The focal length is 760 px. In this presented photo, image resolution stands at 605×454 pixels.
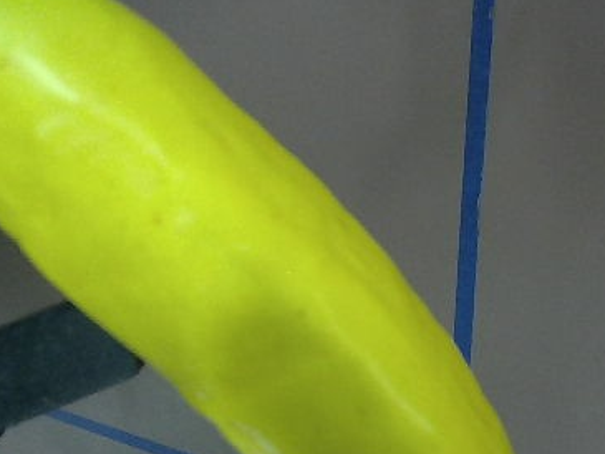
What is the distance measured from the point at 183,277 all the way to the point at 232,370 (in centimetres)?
1.5

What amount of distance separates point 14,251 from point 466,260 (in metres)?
0.338

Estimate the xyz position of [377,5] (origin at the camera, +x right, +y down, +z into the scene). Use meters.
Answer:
(0.036, -0.106, 0.363)

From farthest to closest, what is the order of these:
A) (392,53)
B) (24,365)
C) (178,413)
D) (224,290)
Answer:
(178,413) → (392,53) → (24,365) → (224,290)

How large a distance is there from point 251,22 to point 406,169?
0.373ft

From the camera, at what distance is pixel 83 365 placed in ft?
0.484

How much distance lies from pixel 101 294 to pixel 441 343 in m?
0.051

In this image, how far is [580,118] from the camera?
0.325 meters

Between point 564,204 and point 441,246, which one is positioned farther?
point 441,246

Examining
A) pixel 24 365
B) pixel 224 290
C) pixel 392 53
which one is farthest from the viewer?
pixel 392 53

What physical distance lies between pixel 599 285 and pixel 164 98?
0.282m

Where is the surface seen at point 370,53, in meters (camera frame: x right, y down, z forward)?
(0.033, -0.085, 0.372)

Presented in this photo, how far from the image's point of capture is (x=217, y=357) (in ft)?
0.352

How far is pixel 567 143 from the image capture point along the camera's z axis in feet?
1.086

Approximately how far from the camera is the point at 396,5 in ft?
1.175

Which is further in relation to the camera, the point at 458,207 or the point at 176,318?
the point at 458,207

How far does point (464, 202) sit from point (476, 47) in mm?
74

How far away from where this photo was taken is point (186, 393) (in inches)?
4.53

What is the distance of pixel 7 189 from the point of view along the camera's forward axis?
0.362ft

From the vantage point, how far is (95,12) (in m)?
0.114

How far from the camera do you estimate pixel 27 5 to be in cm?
11.1

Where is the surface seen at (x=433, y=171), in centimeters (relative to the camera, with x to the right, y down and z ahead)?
(6.4, -2.7, 37.0)

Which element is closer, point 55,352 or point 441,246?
point 55,352
